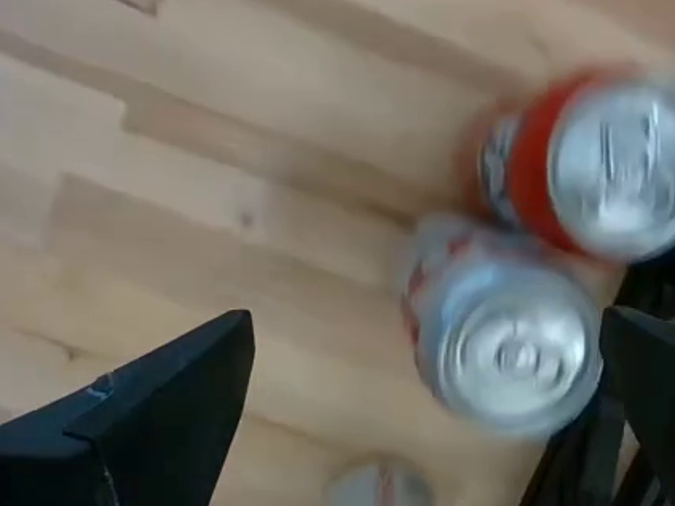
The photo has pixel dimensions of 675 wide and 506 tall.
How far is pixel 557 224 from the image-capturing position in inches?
5.97

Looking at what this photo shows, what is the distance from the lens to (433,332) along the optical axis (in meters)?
0.168

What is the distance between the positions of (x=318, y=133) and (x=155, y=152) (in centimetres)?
8.3

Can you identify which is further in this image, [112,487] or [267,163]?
[267,163]

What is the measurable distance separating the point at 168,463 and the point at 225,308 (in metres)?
0.211

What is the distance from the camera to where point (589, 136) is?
14.5 cm

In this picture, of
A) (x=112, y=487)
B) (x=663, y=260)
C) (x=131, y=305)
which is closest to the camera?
(x=112, y=487)

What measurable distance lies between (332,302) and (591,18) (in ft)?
0.659

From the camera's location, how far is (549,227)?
0.156 metres

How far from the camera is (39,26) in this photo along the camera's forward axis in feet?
0.866

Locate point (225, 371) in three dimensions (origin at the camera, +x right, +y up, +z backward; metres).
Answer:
(-0.019, -0.021, -0.094)

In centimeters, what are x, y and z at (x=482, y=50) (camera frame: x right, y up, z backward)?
(7.4, 10.4, -25.8)

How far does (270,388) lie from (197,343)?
8.32 inches

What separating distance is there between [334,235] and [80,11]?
0.163 metres

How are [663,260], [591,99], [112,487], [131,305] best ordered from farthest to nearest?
[131,305], [663,260], [591,99], [112,487]

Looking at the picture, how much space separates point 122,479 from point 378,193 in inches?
8.64

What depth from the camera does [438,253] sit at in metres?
0.200

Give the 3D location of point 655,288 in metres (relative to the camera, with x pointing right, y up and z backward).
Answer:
(0.168, -0.019, -0.258)

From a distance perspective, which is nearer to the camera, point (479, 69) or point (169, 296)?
point (479, 69)

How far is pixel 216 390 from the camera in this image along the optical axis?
0.091 m

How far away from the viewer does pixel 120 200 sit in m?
0.277

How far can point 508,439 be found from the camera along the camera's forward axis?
0.966ft
